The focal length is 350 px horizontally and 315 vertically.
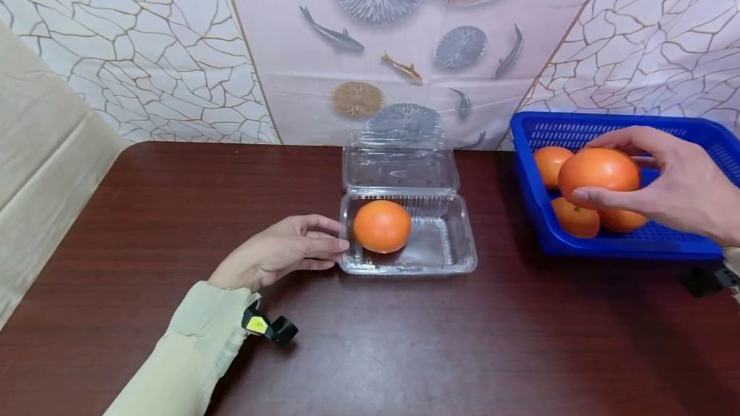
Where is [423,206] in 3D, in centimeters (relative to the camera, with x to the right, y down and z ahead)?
(8.0, -0.3, 51.8)

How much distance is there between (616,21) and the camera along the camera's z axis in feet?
1.278

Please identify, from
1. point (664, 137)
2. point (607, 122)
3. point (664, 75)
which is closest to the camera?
point (664, 137)

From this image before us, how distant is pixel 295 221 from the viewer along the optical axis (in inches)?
17.21

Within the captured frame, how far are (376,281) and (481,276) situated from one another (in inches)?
5.77

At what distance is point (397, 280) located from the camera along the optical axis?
48.2cm

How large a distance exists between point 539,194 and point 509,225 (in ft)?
0.323

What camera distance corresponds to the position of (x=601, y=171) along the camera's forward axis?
0.359 m

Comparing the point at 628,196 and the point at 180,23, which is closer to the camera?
the point at 628,196

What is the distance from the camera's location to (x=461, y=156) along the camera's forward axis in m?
0.642

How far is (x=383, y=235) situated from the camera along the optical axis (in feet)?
1.509

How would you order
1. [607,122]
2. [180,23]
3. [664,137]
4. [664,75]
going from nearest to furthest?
[664,137] < [180,23] < [664,75] < [607,122]

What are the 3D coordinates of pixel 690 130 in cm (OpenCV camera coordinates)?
(51.5, -13.8, 53.9)

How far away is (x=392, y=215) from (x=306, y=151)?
0.870ft

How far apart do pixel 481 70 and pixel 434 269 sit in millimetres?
295

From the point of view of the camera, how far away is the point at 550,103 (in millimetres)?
534

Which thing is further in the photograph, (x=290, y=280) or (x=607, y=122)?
(x=607, y=122)

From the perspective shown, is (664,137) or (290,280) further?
(290,280)

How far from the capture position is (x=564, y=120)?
1.768ft

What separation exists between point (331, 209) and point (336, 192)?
1.51 inches

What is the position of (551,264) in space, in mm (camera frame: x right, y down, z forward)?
(261, 90, 503)

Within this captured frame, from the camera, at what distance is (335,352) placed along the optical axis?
0.428m

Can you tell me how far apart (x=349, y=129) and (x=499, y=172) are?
27.3 centimetres
